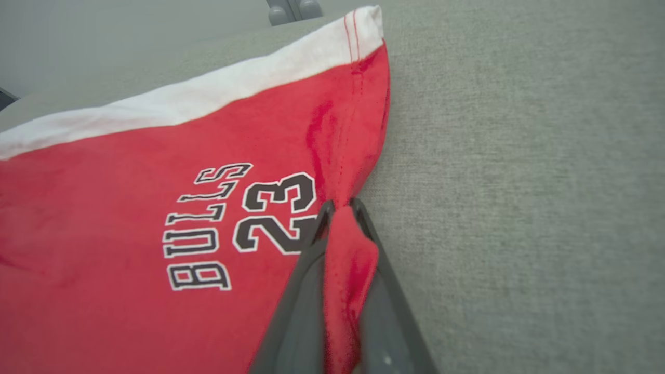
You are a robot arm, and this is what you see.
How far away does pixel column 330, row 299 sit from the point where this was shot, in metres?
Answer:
0.066 metres
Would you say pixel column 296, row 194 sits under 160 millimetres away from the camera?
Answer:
Yes
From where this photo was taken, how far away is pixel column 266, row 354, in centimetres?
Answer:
5.3 centimetres
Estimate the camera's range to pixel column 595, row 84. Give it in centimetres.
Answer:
11.1 centimetres
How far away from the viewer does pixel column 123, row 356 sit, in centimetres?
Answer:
8.9 centimetres
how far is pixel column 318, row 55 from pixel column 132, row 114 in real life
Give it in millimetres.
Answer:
116 millimetres
